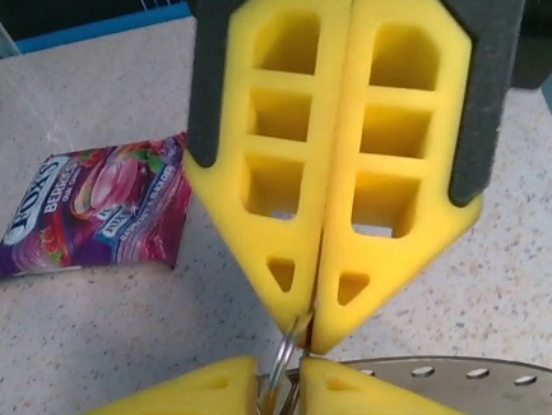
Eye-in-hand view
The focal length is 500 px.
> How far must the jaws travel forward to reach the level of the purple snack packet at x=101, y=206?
~0.248 metres.
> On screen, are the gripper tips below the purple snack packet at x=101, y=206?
Yes.
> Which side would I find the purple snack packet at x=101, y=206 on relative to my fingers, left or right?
Left.
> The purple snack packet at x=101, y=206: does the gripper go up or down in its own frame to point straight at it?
Down.
